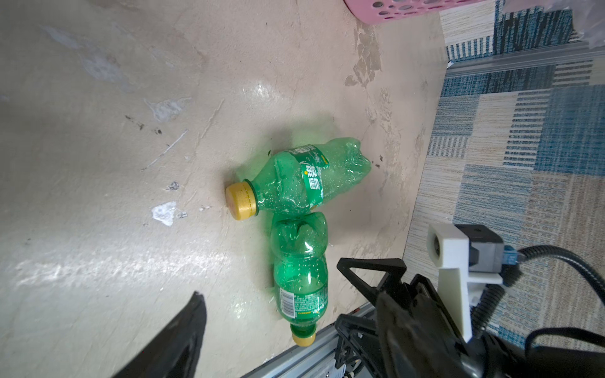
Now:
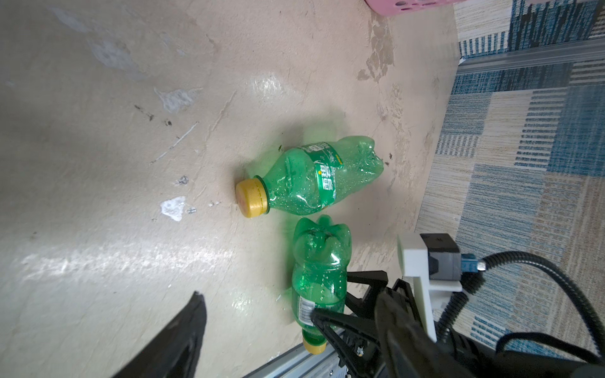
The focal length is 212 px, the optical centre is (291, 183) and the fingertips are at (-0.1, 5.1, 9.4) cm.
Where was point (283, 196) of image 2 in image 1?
[271, 197]
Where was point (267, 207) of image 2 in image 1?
[256, 209]
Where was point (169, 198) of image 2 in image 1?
[159, 204]
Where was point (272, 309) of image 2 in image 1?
[265, 311]
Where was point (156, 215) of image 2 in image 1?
[147, 220]
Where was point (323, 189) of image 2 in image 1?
[310, 189]
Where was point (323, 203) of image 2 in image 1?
[311, 202]
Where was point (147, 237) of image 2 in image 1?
[139, 241]
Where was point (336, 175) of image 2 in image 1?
[322, 175]
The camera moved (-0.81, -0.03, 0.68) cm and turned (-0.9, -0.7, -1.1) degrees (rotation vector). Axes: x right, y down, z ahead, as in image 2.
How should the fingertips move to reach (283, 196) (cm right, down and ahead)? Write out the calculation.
In image 1: (271, 197)
Lens distortion: small, but non-square pixels can throw off triangulation
Estimated depth ≈ 18.1 cm
Right of the camera = (x - centre x) * depth / focal length = (283 - 291) * 18.1 / 212 = -0.7 cm
Down from the camera = (y - centre y) * depth / focal length = (196 - 183) * 18.1 / 212 = 1.1 cm
From the fingertips = (right, down, depth) - fingertips = (-0.7, 1.1, 18.1) - (-0.1, 5.1, 9.4) = (-0.6, -4.0, 8.7) cm
Between the fingers? no
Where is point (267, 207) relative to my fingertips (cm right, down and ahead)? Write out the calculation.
In image 1: (256, 209)
Lens distortion: small
With the camera's turn undone = (256, 209) rotated by (0.9, 0.7, 1.1) degrees = (258, 205)
Parallax in x = 258 - 267 = -9 px, too small to triangulate
Estimated depth ≈ 17.4 cm
Right of the camera = (x - centre x) * depth / focal length = (267 - 291) * 17.4 / 212 = -2.0 cm
Down from the camera = (y - centre y) * depth / focal length = (207 - 183) * 17.4 / 212 = 2.0 cm
From the fingertips = (right, down, depth) - fingertips = (-2.0, 2.0, 17.4) - (-0.1, 5.1, 9.4) = (-1.9, -3.1, 8.0) cm
Between the fingers? no
